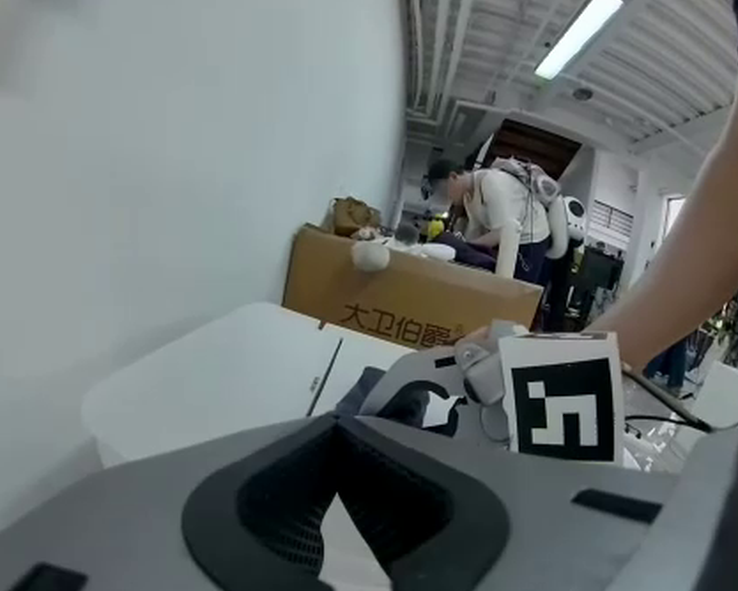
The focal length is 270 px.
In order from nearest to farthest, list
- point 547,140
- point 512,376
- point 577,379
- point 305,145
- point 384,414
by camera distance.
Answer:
point 577,379
point 512,376
point 384,414
point 305,145
point 547,140

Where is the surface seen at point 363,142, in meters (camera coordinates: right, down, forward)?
(-0.016, -0.923, 1.475)

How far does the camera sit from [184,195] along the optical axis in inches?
14.17

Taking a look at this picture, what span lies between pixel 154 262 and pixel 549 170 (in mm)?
5165

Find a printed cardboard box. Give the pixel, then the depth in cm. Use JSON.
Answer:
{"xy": [411, 303], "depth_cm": 81.5}

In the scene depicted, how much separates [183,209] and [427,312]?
68.8 centimetres

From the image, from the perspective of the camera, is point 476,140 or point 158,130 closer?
point 158,130

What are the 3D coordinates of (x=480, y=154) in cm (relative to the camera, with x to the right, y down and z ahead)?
(185.1, -225.7, 393.0)

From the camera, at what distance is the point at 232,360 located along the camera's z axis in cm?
29.0

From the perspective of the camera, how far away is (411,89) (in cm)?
293.0

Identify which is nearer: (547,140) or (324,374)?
(324,374)

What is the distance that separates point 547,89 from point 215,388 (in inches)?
167.21

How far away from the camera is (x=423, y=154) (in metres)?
4.134

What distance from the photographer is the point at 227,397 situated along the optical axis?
228 millimetres

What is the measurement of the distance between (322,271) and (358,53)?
105.5 cm

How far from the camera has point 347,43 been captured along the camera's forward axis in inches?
32.74

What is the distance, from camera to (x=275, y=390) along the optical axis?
267 mm

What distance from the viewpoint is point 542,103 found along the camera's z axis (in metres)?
2.854
